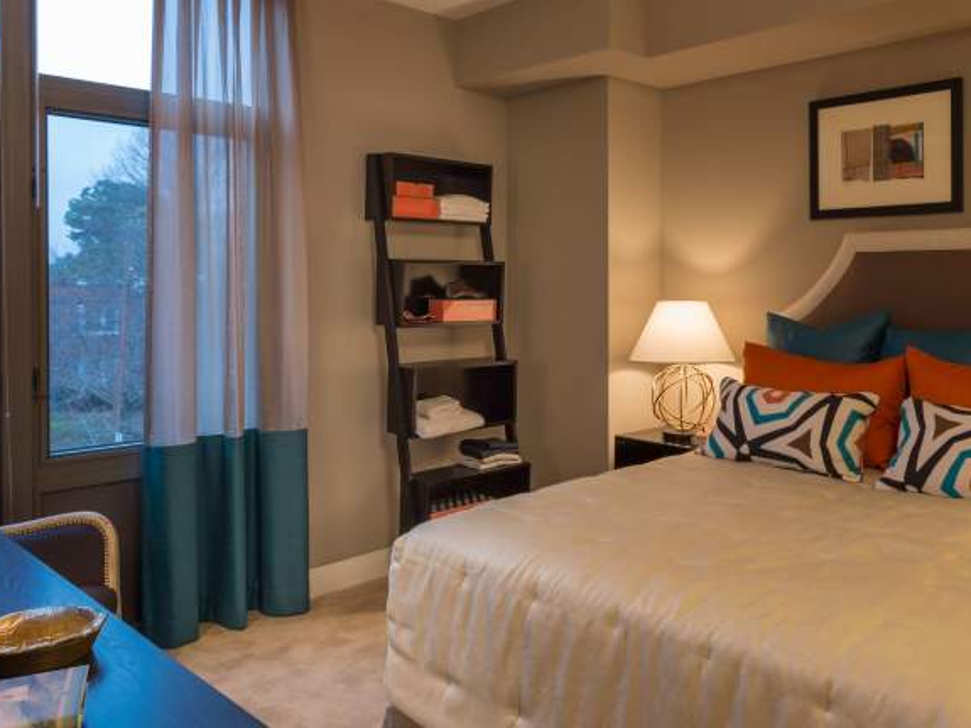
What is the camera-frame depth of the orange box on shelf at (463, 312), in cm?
405.5
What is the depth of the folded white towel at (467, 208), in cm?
410.9
